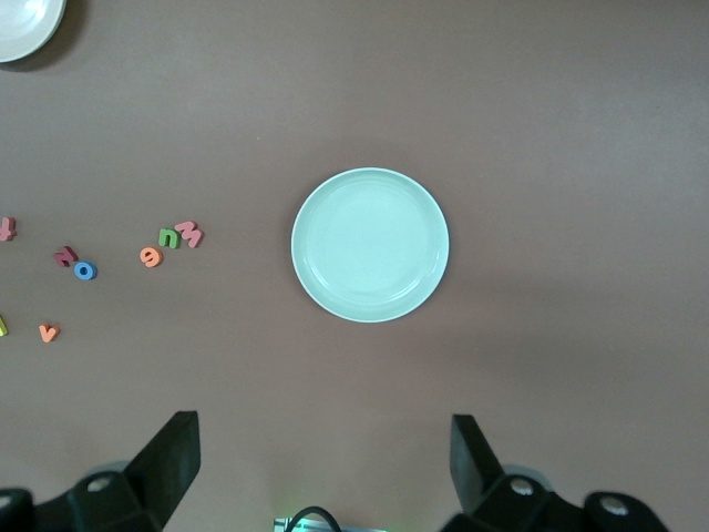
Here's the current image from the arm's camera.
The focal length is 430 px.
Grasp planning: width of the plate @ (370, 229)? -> 196 millimeters
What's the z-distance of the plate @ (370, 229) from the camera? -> 554 millimeters
